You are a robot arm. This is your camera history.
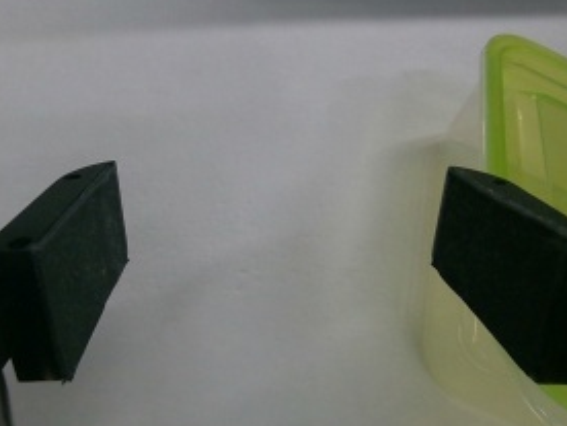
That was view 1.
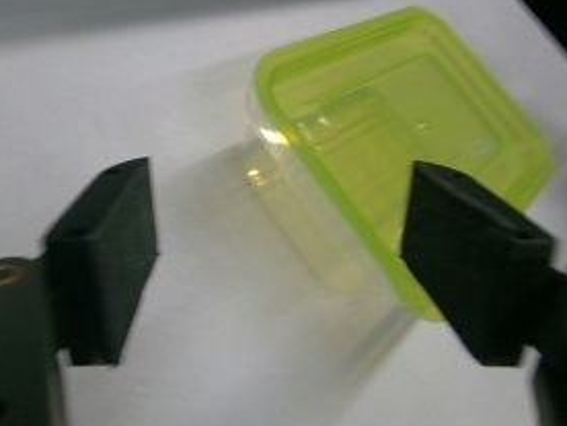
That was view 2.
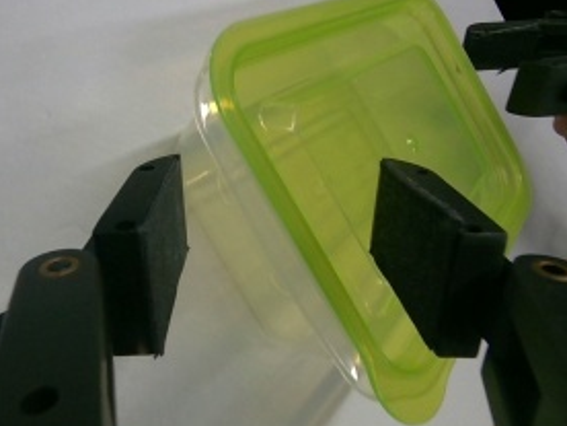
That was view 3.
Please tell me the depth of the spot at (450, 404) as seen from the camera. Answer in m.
about 0.209 m

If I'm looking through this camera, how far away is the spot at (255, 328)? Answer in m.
about 0.150 m

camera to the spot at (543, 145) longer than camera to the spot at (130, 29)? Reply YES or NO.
YES

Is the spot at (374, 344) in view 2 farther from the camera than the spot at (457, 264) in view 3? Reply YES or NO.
YES

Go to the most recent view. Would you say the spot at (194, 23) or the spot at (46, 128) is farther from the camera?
the spot at (194, 23)

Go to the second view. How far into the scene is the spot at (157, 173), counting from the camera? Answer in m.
about 0.178 m

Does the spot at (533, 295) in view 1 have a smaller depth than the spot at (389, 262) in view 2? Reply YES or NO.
YES

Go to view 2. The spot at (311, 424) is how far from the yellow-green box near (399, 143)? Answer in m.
about 0.149 m

